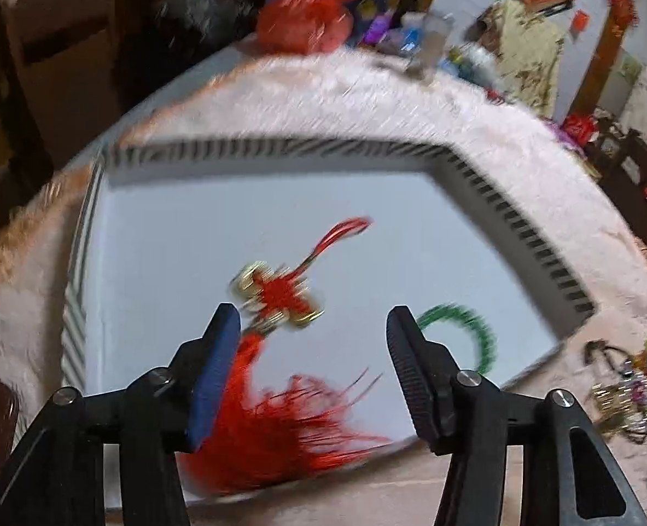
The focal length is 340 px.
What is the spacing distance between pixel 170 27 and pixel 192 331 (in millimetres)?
773

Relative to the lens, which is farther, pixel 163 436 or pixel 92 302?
pixel 92 302

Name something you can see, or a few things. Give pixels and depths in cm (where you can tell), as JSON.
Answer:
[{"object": "striped-rim tray", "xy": [524, 232], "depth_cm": 26.5}, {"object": "green bead bracelet", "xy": [467, 333]}, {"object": "red Chinese-knot tassel", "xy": [278, 402], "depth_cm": 15.4}, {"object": "glass", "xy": [429, 40]}]

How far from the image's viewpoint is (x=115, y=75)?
25.08 inches

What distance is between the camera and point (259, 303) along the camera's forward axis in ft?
0.616

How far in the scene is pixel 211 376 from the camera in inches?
3.34

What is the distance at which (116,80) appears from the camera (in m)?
0.646

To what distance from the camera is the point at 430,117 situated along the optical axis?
49.4 centimetres

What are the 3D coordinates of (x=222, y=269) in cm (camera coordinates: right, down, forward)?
(-6.2, 0.5, 20.1)

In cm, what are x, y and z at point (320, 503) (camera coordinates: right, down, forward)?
(0.0, 11.0, 12.5)

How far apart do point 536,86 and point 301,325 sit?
3423 mm

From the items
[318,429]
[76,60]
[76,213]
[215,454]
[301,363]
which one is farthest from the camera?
[76,60]

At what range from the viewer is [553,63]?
7.171 feet

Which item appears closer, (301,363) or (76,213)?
(301,363)

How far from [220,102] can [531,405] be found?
0.418m

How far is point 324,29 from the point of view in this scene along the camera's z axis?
59.5 centimetres

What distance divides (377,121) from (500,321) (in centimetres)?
31.6

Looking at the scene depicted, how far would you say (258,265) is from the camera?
0.672 ft
